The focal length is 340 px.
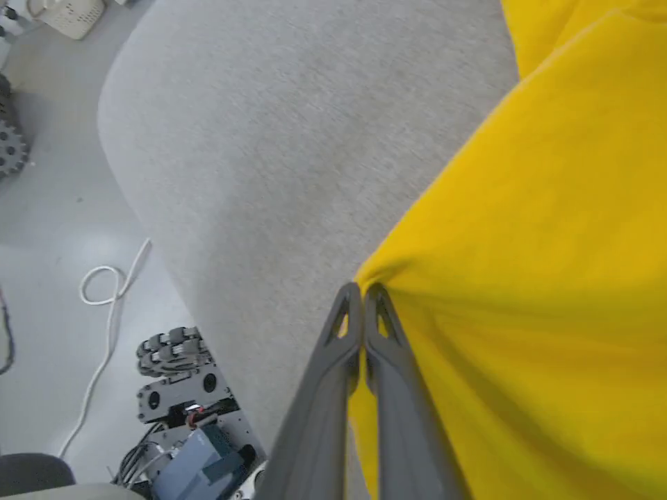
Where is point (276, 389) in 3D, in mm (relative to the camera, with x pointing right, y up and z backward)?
(-30, -73, -183)

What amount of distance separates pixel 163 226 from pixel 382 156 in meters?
0.185

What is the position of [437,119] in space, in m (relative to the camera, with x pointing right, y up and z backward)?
(0.049, 0.062, -0.160)

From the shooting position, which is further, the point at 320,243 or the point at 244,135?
the point at 244,135

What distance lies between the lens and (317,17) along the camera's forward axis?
21.6 cm

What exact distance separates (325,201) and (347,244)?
0.094ft

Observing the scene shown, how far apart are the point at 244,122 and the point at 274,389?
0.169m

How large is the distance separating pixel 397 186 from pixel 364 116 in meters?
0.047

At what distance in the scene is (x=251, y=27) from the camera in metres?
0.250

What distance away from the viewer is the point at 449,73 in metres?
0.162

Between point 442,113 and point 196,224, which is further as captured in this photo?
point 196,224

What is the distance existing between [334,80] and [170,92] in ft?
0.572

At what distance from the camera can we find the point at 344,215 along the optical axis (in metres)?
0.177

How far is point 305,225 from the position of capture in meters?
0.191

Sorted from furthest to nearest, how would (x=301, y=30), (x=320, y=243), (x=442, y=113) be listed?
1. (x=301, y=30)
2. (x=320, y=243)
3. (x=442, y=113)

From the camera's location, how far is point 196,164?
10.17 inches

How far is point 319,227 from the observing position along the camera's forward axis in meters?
0.185

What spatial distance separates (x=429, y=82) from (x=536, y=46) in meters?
0.049

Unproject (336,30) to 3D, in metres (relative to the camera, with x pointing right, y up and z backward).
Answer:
(0.002, 0.132, -0.205)

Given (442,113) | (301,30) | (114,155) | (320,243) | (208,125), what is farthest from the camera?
(114,155)

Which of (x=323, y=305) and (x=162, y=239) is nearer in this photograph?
(x=323, y=305)

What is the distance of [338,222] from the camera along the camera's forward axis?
17.9 cm

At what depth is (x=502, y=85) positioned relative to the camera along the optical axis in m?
0.147
